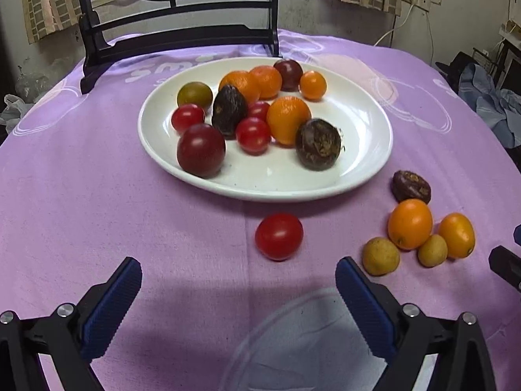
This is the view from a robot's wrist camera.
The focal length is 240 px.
How broad is the red tomato?
A. 3cm
B. 6cm
A. 3cm
How much distance lies between the dark fruit at (x=411, y=186) and the red tomato at (x=279, y=236), point to point?
A. 8cm
B. 4cm
C. 23cm
D. 13cm
D. 13cm
I'd like to know which is nearer the camera: the red tomato or the dark fruit.
A. the red tomato
B. the dark fruit
A. the red tomato
